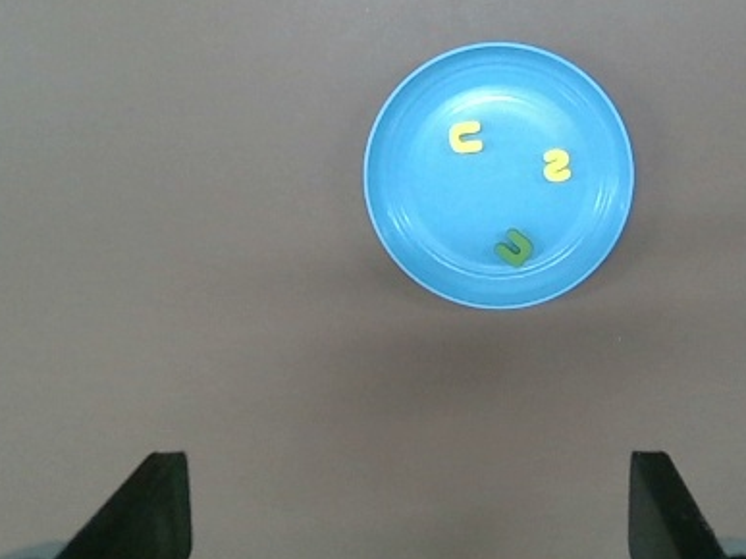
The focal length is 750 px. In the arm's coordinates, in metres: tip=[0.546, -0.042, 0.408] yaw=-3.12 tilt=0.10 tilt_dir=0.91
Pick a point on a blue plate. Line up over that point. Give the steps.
Blue plate: at (498, 166)
Where the gripper would land: (479, 178)
Error right in the picture ≈ 0.014 m
Error up in the picture ≈ 0.009 m
Picture right, in the arm's axes = (cos(yaw), sin(yaw)) = (cos(-3.12), sin(-3.12)) = (-1.000, -0.022)
Picture up, in the arm's axes = (-sin(yaw), cos(yaw)) = (0.022, -1.000)
Move = error right · picture right + error up · picture up = 0.014 · (-1.000, -0.022) + 0.009 · (0.022, -1.000) = (-0.014, -0.009) m
New position = tip + move = (0.546, -0.042) + (-0.014, -0.009) = (0.532, -0.051) m
Length of the move = √((-0.014)² + (-0.009)²) = 0.017 m
Lined up already (within 0.02 m)? 0.017 < 0.02, so yes
